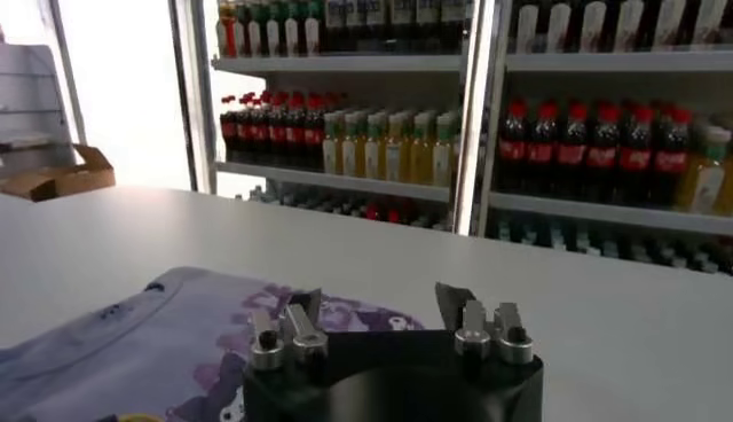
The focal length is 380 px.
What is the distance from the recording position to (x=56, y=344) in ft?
1.03

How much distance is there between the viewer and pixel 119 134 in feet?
8.37

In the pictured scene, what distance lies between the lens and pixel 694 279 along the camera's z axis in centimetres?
45.7

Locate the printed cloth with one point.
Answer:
[138,331]

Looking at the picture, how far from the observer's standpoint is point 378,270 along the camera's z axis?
0.48 metres

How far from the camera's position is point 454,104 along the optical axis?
4.418ft

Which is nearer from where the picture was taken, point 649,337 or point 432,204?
point 649,337

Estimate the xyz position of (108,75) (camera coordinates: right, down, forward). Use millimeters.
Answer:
(-1700, -908, 2438)

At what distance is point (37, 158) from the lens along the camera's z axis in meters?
2.67

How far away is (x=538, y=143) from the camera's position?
985mm

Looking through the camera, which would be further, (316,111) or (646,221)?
(316,111)

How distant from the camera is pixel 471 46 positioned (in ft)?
2.86

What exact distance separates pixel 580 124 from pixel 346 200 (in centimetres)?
82.7

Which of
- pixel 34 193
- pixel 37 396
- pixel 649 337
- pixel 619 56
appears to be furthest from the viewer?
pixel 34 193

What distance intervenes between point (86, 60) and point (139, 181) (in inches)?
33.34

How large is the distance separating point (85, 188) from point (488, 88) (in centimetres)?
263.2

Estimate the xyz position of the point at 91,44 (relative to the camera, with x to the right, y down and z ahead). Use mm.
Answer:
(-1801, -1102, 2426)

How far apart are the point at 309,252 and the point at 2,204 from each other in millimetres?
631
